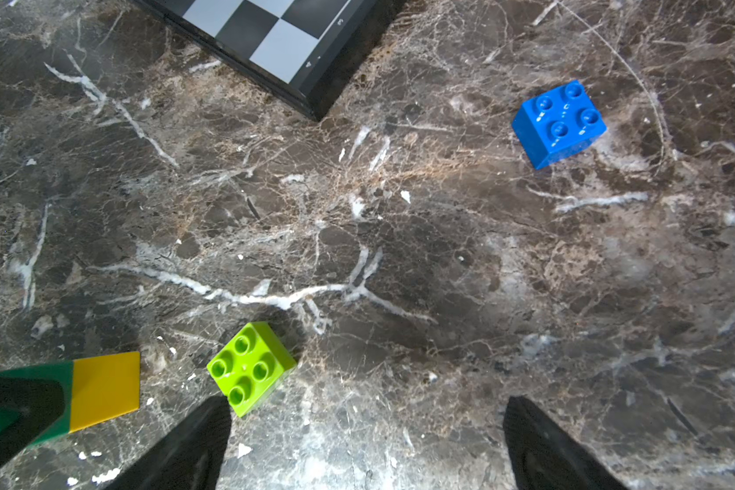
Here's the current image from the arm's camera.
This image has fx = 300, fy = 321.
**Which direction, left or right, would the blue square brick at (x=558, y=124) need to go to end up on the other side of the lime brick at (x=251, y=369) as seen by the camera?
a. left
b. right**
a

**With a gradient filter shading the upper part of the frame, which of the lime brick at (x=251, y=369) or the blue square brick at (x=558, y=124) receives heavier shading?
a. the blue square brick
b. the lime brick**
a

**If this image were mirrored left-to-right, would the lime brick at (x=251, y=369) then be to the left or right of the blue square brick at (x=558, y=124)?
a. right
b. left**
a

